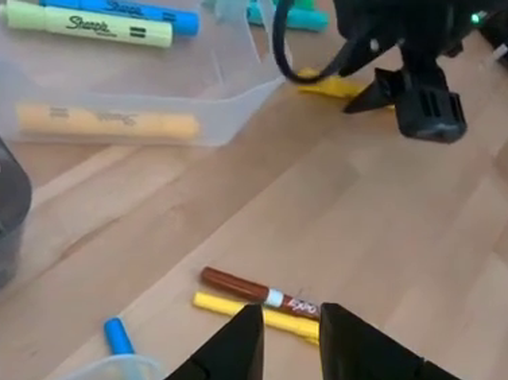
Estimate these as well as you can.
Input: If I want the fingers aimed exactly at the blue marker at (318, 22), how do I shift them without going forward (m)? Reply in plain English.
Output: Shift 0.070 m right and 0.118 m up.
Input: What is the fingertip distance to the green marker at (93, 27) (m)? Reply in plain English.
Output: That's about 0.300 m.
Input: Which way should I jog the tool to line it up with the yellow marker at (42, 120), left or right? Reply in plain English.
Output: Left, that's it.
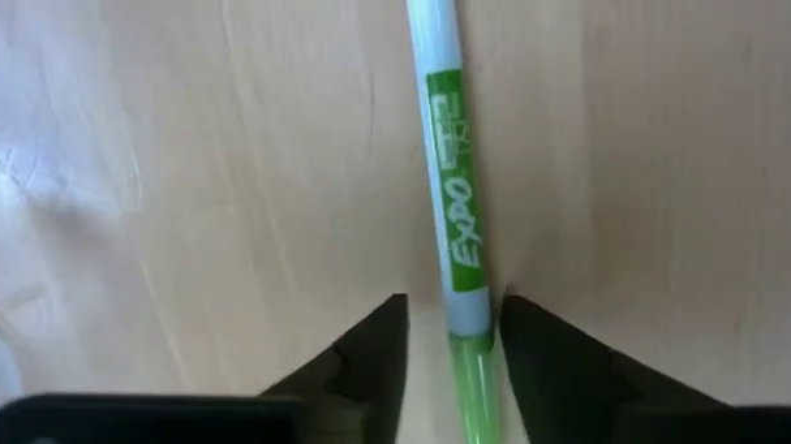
Input: If I want the fingers aimed exactly at the marker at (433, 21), how do I shift them without going forward (m)? Reply in plain English.
Output: Shift 0.004 m left and 0.068 m up.
Input: What is the fingertip distance to the green label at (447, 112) (m)? Reply in plain English.
Output: That's about 0.050 m.
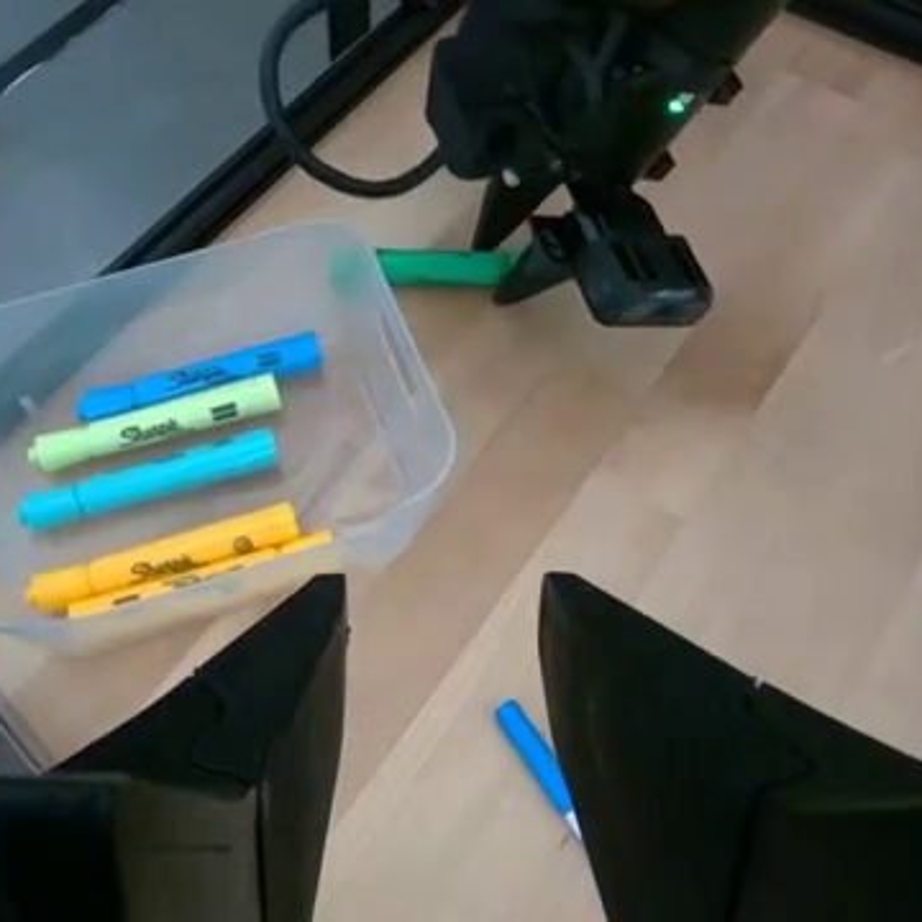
Input: What is the fingertip distance to the blue marker at (288, 357) (m)? Reply in plain English.
Output: That's about 0.308 m.
